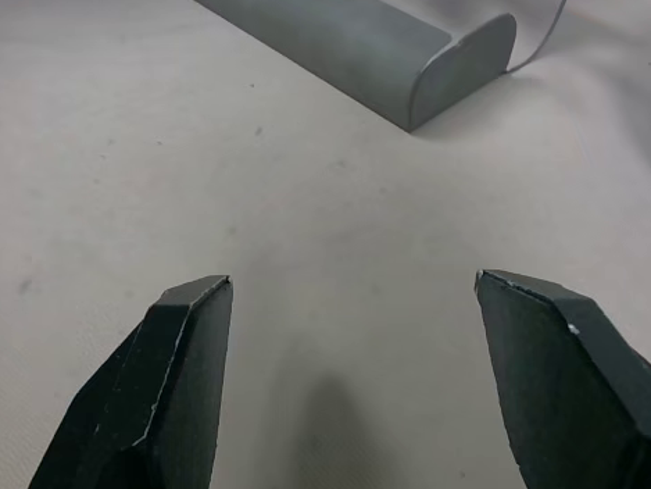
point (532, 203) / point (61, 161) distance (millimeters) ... 149
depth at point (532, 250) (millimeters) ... 158
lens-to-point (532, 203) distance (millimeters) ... 169
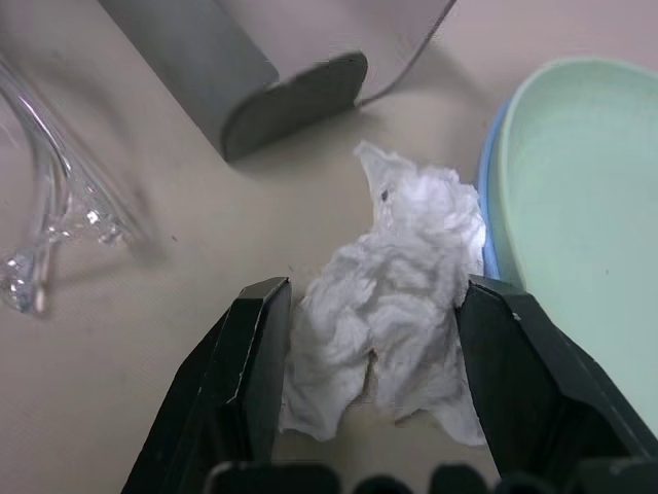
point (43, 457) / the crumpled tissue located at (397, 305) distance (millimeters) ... 83
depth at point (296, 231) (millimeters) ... 124
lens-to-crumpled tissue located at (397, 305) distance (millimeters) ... 97
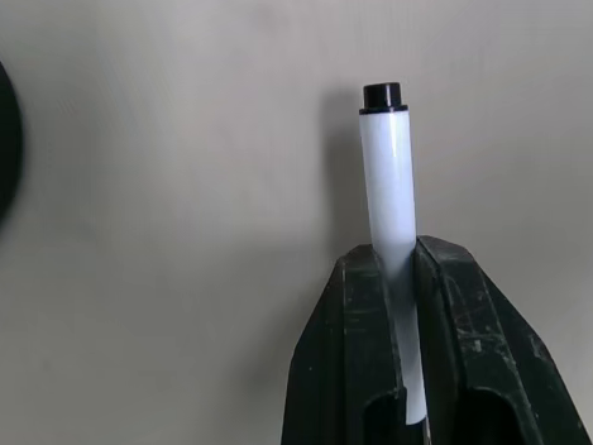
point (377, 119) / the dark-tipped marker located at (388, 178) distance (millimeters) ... 11
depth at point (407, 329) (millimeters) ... 92
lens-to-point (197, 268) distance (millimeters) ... 116
